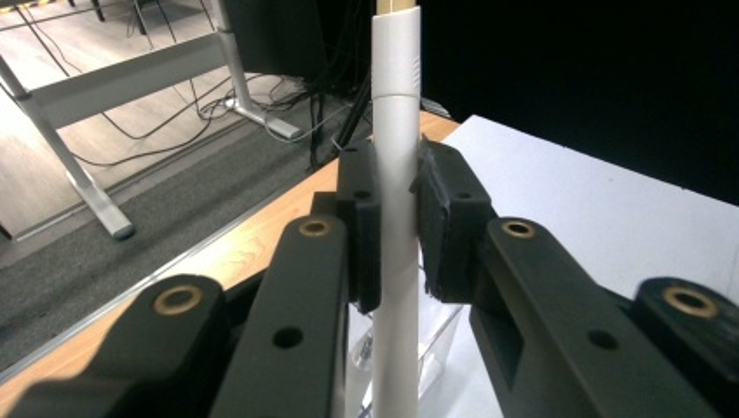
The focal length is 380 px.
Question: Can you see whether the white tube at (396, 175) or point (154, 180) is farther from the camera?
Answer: point (154, 180)

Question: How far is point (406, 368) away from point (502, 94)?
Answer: 1158 millimeters

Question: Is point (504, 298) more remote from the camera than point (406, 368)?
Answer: no

